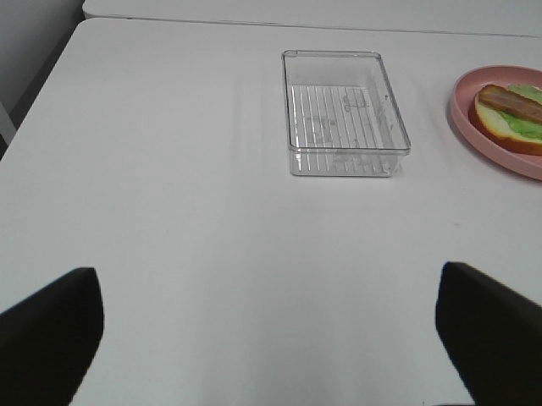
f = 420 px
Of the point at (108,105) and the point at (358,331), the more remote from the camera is the point at (108,105).
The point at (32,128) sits 51.5 cm from the camera.
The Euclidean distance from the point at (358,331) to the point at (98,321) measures 29.0 cm.
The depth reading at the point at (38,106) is 54.1 cm.
